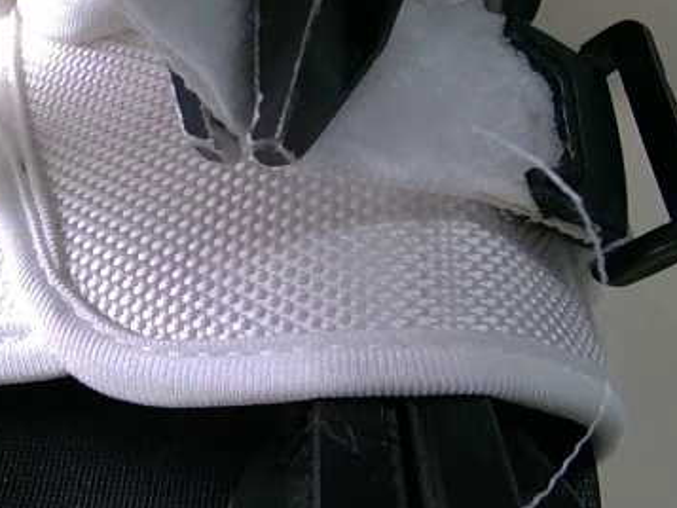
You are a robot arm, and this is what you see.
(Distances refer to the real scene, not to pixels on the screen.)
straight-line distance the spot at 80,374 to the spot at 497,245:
1.9 inches
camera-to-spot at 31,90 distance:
4.1 inches
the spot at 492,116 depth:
3.6 inches
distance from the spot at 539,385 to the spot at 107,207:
2.1 inches
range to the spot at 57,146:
3.8 inches
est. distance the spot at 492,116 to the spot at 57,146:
2.2 inches
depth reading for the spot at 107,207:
3.5 inches
